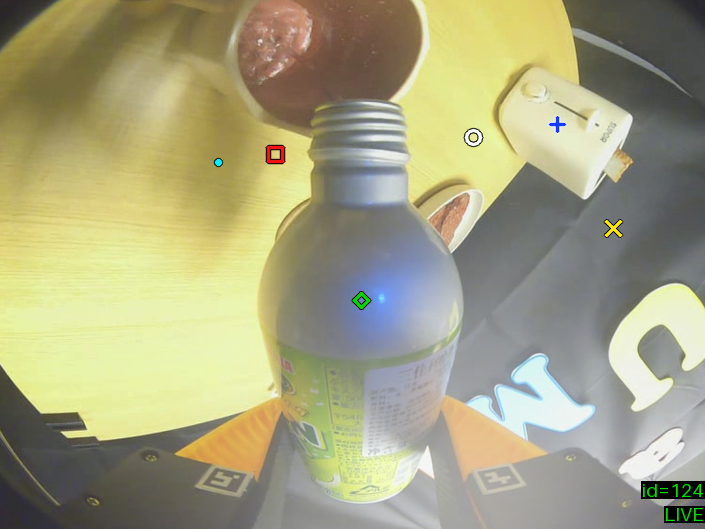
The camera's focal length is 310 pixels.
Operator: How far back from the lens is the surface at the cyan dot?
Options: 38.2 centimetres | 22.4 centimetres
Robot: 22.4 centimetres
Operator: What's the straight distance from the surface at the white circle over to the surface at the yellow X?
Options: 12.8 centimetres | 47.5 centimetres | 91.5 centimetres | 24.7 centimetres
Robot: 47.5 centimetres
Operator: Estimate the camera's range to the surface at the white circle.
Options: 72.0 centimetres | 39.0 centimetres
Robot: 39.0 centimetres
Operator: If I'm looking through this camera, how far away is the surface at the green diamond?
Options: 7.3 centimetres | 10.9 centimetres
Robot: 7.3 centimetres
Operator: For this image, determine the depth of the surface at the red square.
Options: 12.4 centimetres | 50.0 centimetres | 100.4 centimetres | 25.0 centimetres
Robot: 25.0 centimetres
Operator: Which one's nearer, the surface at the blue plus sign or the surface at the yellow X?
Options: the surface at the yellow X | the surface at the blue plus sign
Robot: the surface at the blue plus sign
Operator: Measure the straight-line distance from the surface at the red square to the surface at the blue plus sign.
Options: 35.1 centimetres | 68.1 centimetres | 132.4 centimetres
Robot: 35.1 centimetres
